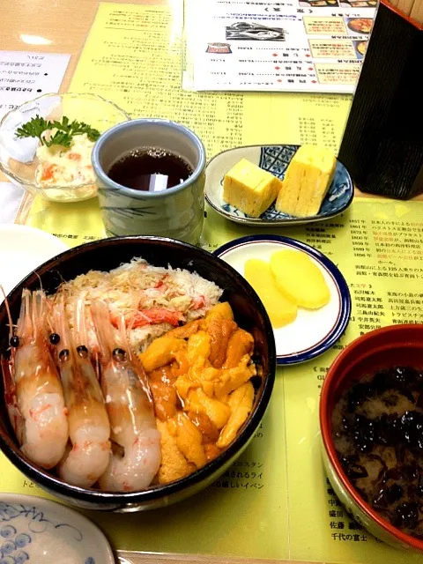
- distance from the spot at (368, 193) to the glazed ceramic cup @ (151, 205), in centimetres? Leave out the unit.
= 20.7
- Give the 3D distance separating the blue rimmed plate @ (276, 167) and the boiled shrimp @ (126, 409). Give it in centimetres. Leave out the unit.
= 27.1
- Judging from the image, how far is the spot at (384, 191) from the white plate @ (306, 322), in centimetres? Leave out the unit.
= 15.4
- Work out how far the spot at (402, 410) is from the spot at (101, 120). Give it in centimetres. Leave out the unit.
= 37.2
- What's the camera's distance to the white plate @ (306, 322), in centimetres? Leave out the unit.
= 48.3
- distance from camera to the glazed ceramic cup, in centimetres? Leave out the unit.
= 45.9
